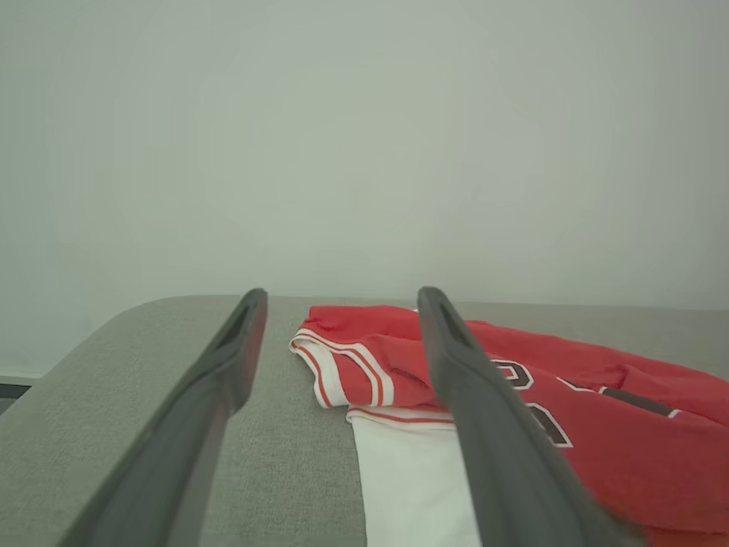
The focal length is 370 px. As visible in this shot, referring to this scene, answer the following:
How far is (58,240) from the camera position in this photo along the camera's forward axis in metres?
0.600

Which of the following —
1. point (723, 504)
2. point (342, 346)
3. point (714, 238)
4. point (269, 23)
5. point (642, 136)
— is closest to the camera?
point (723, 504)

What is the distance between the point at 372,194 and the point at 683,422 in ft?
1.591

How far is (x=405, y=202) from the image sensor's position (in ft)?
2.037

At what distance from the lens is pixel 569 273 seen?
26.88 inches

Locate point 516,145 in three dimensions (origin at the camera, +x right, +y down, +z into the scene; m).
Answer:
(0.240, -0.202, 0.605)

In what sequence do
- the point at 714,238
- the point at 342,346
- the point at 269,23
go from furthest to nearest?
the point at 714,238, the point at 269,23, the point at 342,346

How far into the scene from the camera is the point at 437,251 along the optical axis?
653 millimetres

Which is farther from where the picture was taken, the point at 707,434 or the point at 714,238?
the point at 714,238

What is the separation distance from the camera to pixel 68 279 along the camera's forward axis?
0.623 metres

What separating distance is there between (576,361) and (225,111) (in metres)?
0.564

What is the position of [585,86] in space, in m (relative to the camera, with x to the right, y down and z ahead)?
(0.337, -0.285, 0.584)

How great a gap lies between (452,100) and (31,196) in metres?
0.707

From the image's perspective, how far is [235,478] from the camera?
233 millimetres

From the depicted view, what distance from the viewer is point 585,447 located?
0.225 m

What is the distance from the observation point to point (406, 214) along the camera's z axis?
0.628 meters

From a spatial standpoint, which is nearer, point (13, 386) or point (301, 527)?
point (301, 527)

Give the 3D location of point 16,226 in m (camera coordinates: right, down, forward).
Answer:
(-0.607, -0.083, 0.586)

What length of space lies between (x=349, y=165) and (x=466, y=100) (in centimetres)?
20.1

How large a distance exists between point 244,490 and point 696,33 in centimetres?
84.4

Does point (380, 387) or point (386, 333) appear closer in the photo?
point (380, 387)

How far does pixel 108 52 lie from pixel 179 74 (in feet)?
0.359

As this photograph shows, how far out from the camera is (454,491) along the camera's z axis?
233 millimetres
